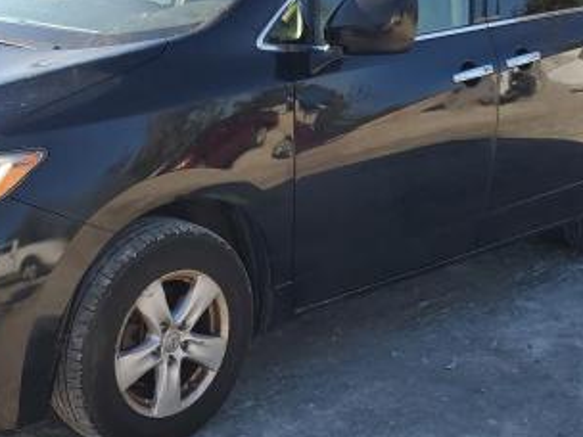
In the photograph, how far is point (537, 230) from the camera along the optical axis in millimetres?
4961

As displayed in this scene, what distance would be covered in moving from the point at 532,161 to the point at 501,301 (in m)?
0.70

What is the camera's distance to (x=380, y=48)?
353 centimetres

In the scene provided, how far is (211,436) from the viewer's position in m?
3.51

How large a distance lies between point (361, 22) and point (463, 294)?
6.46ft

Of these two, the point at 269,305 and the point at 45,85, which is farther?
the point at 269,305

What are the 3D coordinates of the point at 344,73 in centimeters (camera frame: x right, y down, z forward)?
(19, -52, 366)

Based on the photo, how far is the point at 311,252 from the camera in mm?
3685

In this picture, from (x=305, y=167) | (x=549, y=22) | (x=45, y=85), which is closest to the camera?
(x=45, y=85)

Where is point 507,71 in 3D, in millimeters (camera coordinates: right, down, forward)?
(913, -624, 4415)

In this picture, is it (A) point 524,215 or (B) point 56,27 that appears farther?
(A) point 524,215

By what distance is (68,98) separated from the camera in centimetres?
296

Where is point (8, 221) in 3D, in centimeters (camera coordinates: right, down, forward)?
(-78, 1, 276)

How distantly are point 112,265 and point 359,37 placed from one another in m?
1.17

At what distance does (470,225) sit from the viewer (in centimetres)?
442

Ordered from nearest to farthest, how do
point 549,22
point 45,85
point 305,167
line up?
point 45,85 < point 305,167 < point 549,22

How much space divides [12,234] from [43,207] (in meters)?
0.11

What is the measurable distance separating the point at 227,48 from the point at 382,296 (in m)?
1.95

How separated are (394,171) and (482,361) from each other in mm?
927

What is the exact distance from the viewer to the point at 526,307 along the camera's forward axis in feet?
16.1

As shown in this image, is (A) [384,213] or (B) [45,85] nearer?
(B) [45,85]

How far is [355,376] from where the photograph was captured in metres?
4.05

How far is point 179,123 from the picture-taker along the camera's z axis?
315 centimetres
